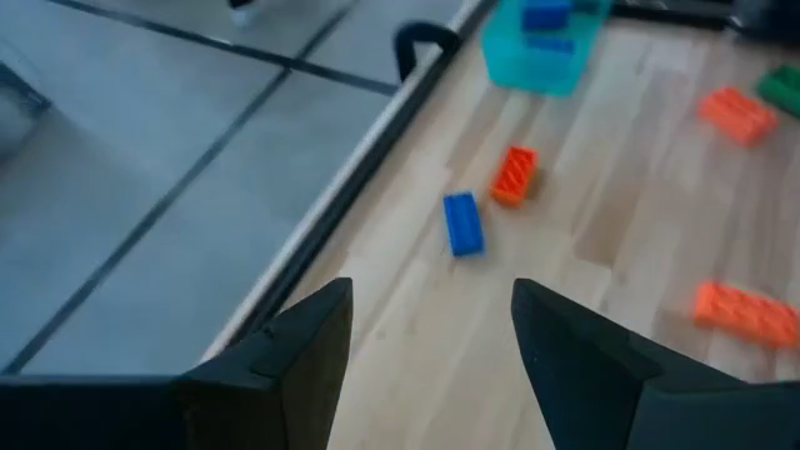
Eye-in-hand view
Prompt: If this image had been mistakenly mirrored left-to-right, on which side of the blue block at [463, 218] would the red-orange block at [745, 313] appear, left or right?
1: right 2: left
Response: 2

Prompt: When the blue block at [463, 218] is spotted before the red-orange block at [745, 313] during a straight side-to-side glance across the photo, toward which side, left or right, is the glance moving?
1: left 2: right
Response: 2

